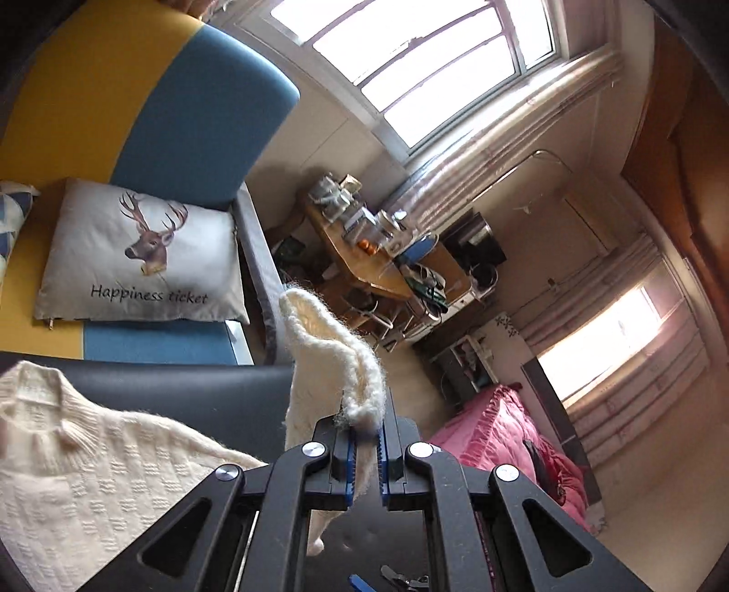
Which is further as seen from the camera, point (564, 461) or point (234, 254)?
point (564, 461)

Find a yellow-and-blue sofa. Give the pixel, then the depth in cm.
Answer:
[182, 119], 41.7 cm

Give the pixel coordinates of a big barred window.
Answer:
(437, 59)

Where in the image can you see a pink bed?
[515, 438]

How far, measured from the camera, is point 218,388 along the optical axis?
348mm

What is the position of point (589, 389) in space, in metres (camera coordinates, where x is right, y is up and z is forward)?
(2.169, -0.675, 1.982)

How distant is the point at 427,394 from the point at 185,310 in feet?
6.427

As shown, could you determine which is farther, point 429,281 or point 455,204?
point 429,281

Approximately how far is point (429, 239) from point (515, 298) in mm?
1349

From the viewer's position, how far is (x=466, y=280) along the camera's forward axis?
6.288 ft

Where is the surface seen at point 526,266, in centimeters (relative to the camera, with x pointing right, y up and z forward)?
(161.5, 52.0, 241.1)

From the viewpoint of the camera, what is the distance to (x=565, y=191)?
213.9cm

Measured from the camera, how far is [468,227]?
6.656ft

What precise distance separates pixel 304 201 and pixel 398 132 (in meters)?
0.612

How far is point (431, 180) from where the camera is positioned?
1.233 m

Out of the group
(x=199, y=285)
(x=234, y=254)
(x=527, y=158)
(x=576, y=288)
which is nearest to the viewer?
(x=199, y=285)

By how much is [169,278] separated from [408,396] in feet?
5.643

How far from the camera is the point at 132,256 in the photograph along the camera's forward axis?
1.309 ft

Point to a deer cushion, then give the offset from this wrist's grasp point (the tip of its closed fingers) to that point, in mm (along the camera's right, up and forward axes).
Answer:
(140, 254), offset (-441, 162, 284)

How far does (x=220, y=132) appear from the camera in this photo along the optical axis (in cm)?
50.9

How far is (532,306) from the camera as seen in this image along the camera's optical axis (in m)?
2.400

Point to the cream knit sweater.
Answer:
(83, 477)

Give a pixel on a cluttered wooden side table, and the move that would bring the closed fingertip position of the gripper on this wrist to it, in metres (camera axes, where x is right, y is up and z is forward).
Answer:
(364,267), offset (0.004, 0.226, 0.910)
